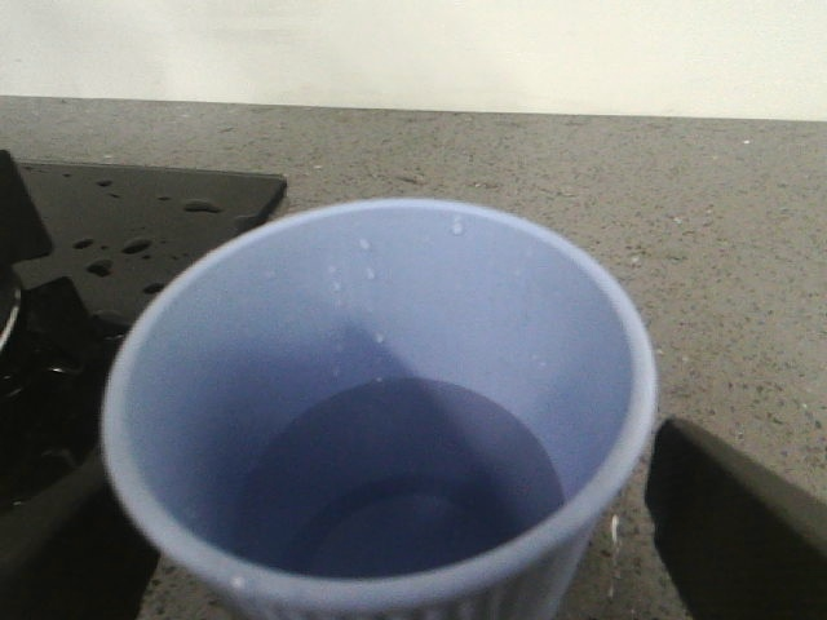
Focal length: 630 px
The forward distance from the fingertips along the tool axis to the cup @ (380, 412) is 34 mm.
